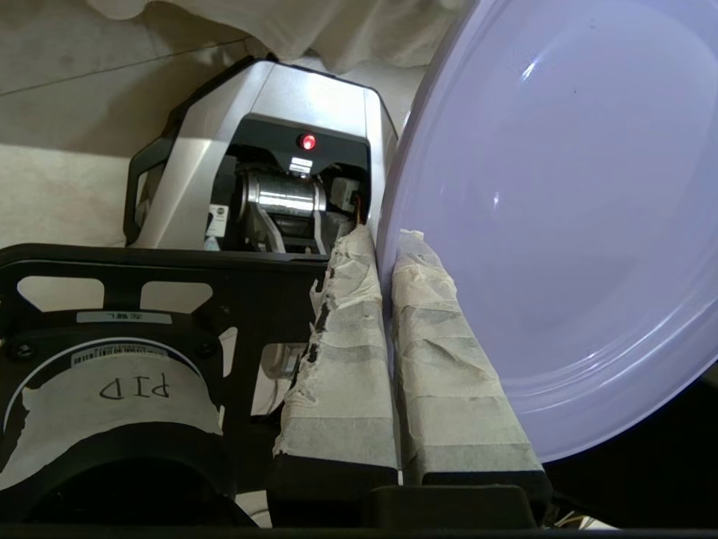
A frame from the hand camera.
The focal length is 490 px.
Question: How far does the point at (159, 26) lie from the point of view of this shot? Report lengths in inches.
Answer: Approximately 36.0 inches.

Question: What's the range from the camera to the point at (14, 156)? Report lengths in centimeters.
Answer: Approximately 88.4 centimeters.

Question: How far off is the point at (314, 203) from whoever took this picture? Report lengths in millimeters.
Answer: Approximately 939 millimeters.

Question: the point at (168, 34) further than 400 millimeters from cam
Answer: Yes.

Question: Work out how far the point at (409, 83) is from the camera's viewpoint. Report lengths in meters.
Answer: Approximately 1.188 meters.

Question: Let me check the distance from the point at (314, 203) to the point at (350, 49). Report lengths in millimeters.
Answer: Approximately 278 millimeters.

